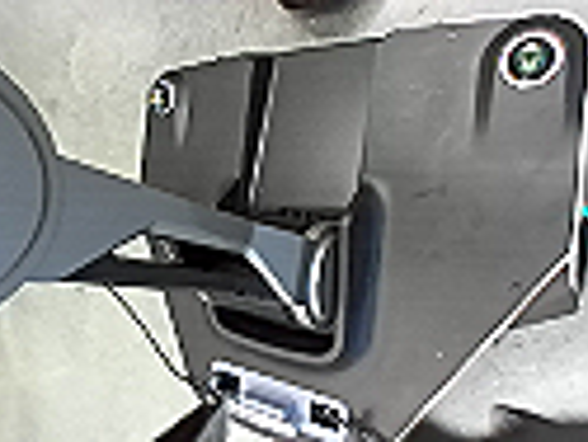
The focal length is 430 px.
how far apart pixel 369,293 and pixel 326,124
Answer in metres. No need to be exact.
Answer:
0.25 m
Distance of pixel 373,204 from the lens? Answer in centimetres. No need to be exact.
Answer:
49 cm
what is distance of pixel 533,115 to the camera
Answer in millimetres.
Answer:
418 mm
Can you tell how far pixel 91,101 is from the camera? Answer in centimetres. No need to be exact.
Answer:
125 cm
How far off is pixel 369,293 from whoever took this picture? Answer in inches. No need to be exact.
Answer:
19 in
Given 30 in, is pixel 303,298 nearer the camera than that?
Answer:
Yes
